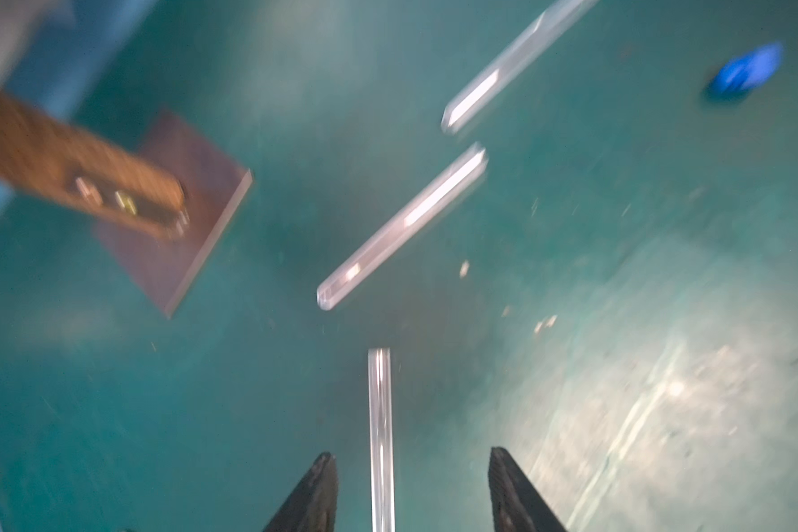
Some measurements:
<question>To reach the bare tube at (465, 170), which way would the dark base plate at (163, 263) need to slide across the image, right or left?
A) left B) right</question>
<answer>B)</answer>
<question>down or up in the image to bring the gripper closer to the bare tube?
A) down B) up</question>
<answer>B)</answer>
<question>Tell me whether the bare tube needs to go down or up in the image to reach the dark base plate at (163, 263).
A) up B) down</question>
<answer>B)</answer>
